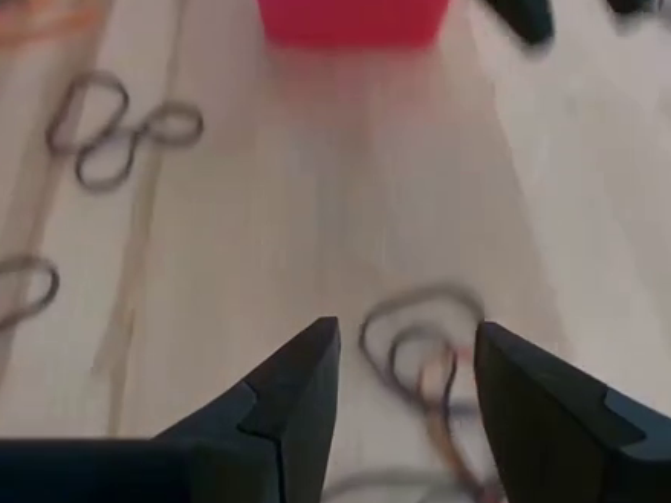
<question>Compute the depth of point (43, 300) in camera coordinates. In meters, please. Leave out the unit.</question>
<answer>0.220</answer>
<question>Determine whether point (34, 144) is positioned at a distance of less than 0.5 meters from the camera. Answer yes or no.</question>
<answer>Yes</answer>
